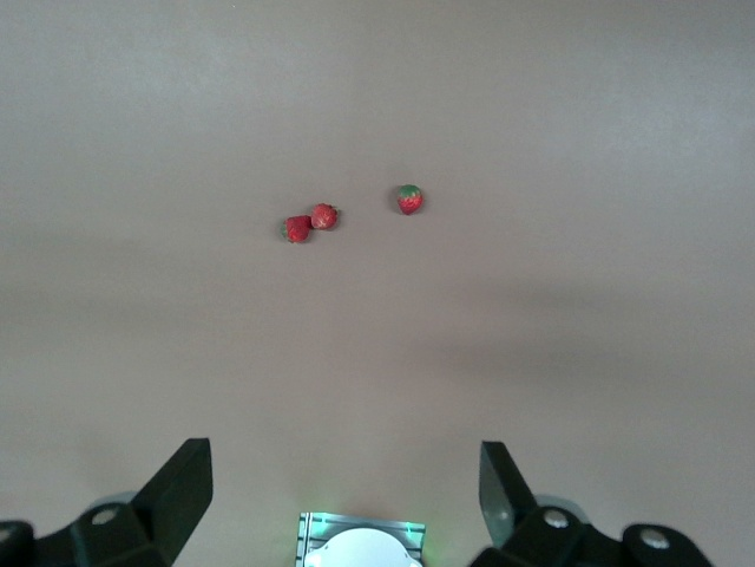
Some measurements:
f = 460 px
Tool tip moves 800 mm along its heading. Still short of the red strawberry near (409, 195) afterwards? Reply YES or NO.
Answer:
NO
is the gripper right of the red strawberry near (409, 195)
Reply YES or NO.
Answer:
NO
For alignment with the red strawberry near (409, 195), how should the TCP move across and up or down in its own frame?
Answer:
50 mm right, 121 mm up
